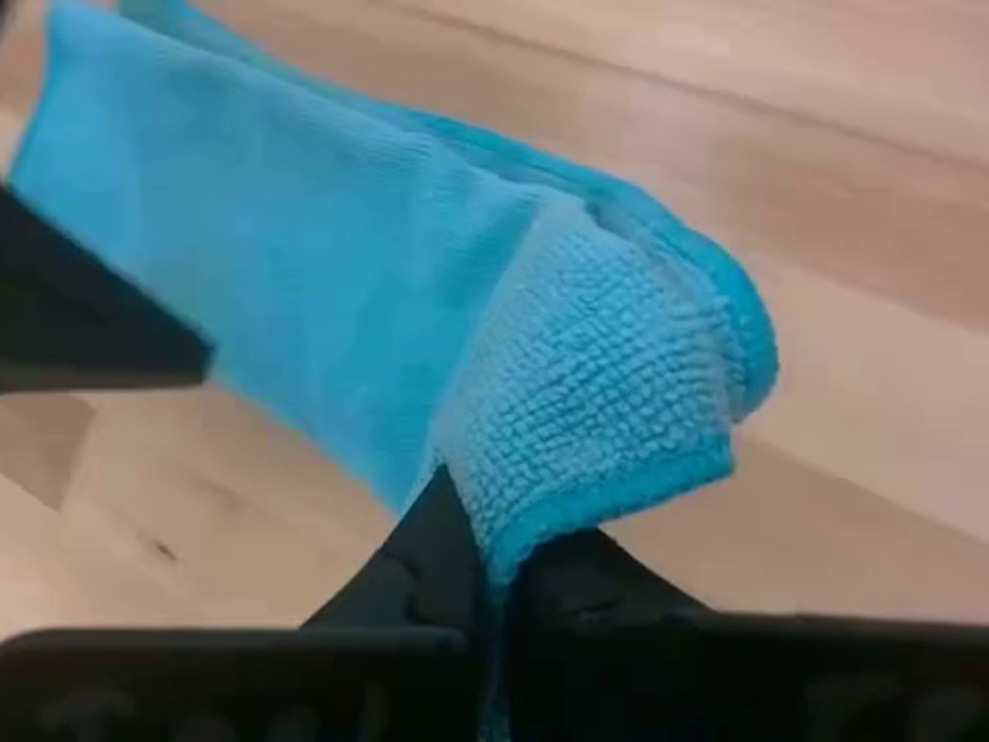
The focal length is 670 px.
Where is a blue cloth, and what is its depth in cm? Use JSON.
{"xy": [456, 299], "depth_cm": 17.7}
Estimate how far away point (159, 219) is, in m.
0.22
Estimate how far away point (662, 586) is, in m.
0.07
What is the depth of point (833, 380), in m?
0.16
